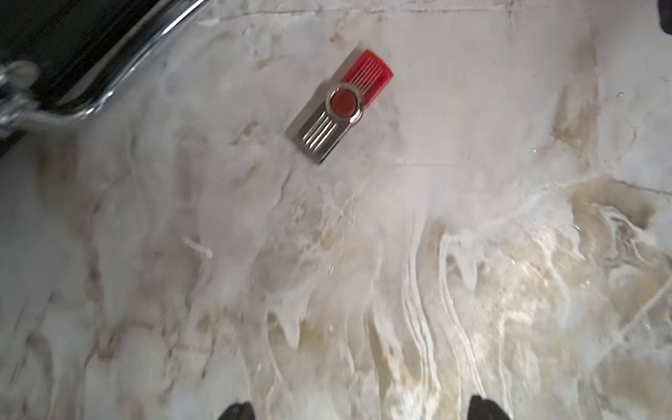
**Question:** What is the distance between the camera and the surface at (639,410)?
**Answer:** Approx. 18.9 centimeters

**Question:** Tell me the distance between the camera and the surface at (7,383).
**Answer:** Approx. 19.5 centimeters

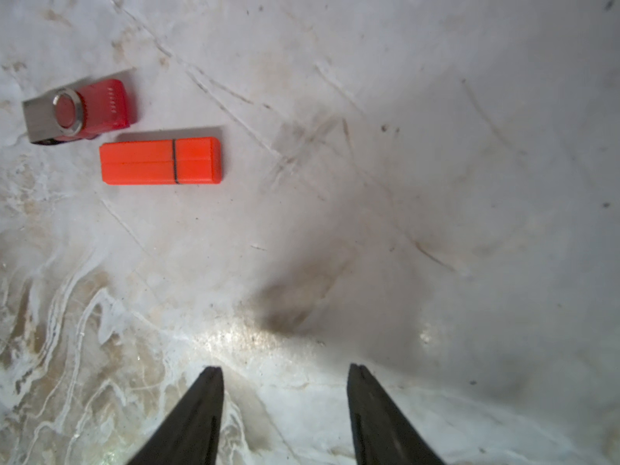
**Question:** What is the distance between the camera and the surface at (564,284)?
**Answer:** Approx. 9.3 centimeters

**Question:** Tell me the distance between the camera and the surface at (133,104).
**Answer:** Approx. 10.7 centimeters

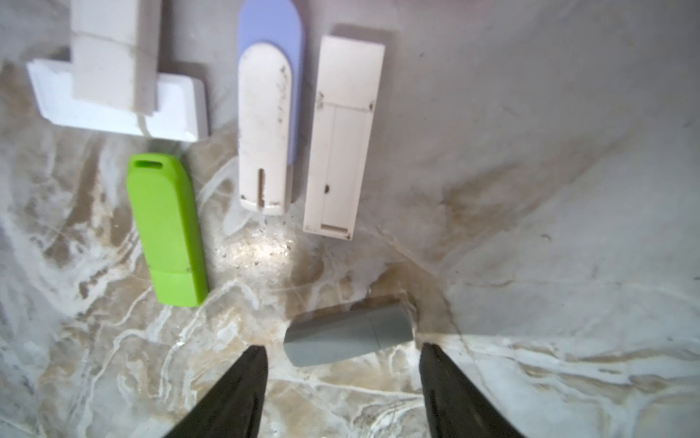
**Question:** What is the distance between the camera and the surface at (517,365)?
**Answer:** Approx. 10.9 centimeters

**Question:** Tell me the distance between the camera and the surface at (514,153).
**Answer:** Approx. 7.9 centimeters

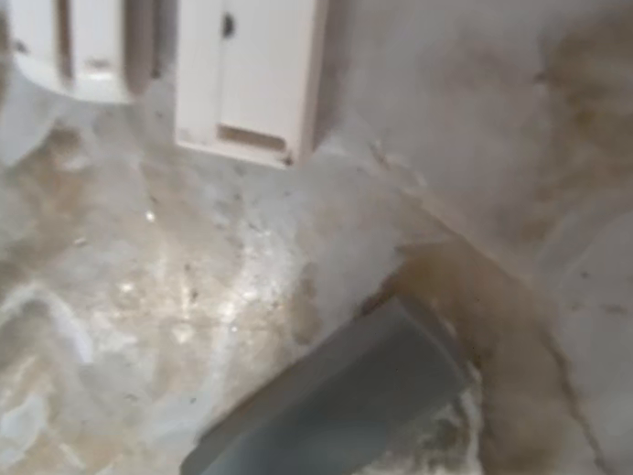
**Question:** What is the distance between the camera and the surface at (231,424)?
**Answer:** Approx. 10.9 centimeters

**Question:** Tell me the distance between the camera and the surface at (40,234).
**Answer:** Approx. 10.8 centimeters

